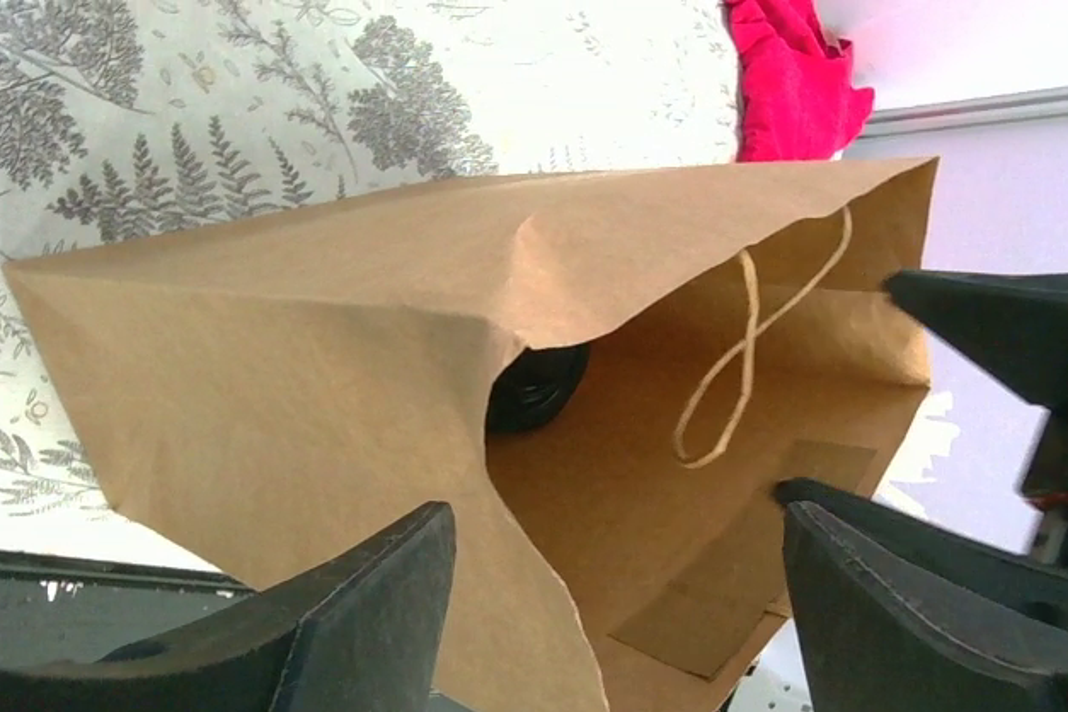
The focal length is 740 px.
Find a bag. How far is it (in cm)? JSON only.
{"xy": [276, 348], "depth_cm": 18.5}
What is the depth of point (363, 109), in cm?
43.1
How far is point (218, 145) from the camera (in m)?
0.37
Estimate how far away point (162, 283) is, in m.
0.22
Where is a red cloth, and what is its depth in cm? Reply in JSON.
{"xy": [803, 106], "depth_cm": 79.2}
